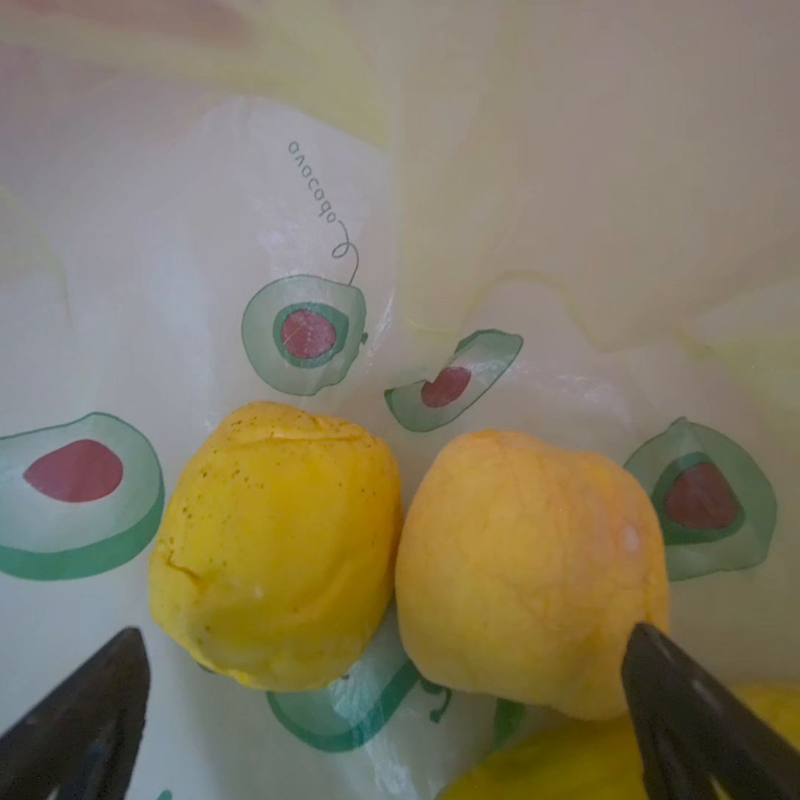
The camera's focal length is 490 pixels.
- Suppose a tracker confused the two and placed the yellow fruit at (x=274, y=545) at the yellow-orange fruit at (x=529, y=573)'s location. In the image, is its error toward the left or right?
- Right.
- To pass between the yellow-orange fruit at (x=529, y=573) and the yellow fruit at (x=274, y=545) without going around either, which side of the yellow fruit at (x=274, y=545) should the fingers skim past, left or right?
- Right.
